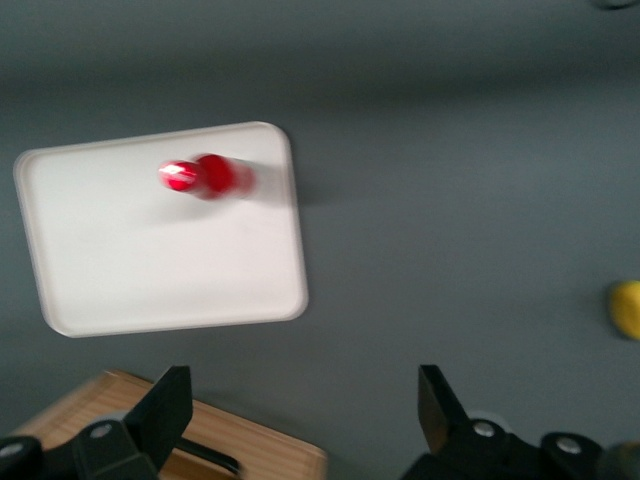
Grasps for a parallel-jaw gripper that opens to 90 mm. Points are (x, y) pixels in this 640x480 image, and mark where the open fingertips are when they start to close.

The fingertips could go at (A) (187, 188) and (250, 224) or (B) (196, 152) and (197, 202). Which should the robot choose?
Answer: B

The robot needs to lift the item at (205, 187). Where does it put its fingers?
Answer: [[201, 206], [202, 149]]

